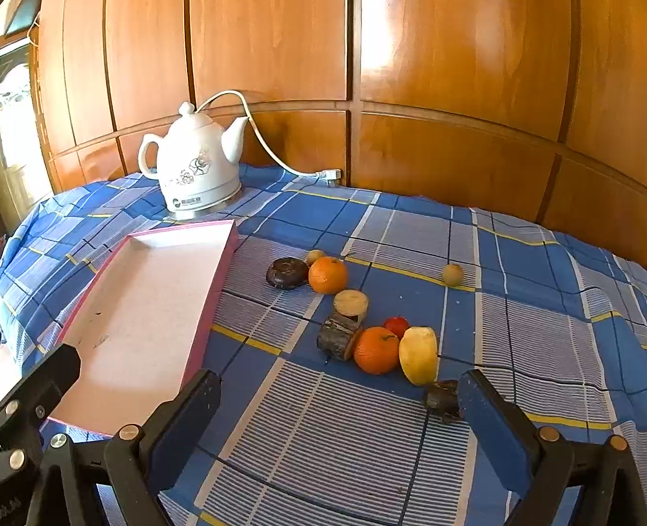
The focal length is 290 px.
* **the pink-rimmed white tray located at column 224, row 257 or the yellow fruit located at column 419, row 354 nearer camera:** yellow fruit
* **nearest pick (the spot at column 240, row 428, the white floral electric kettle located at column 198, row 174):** spot at column 240, row 428
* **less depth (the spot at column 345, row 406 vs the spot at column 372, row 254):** spot at column 345, row 406
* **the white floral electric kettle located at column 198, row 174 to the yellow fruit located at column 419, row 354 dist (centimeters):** 41.9
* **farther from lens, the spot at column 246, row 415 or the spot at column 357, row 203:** spot at column 357, row 203
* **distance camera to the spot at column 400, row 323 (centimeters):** 25.1
